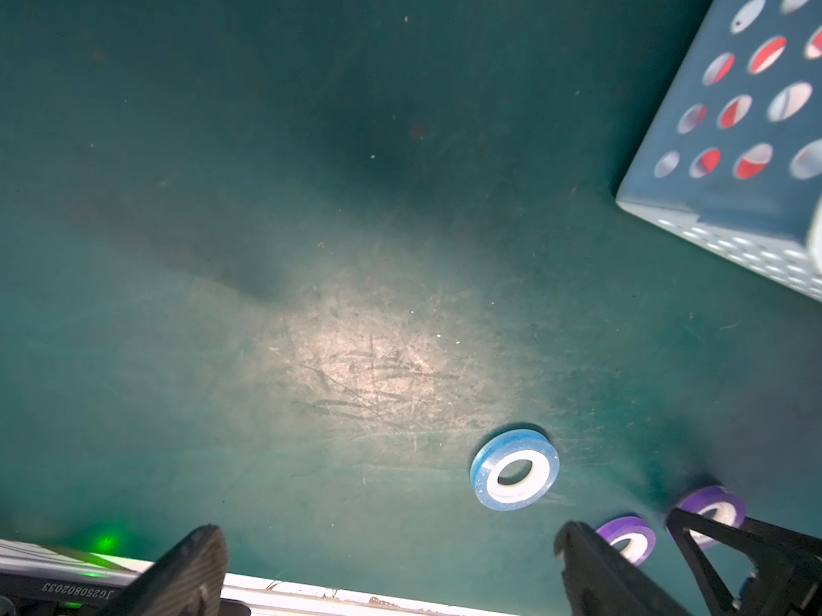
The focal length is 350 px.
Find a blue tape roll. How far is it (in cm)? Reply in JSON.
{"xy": [519, 443], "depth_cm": 20.1}
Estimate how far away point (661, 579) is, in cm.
30.1
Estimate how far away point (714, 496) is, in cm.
24.6
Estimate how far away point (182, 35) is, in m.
0.111
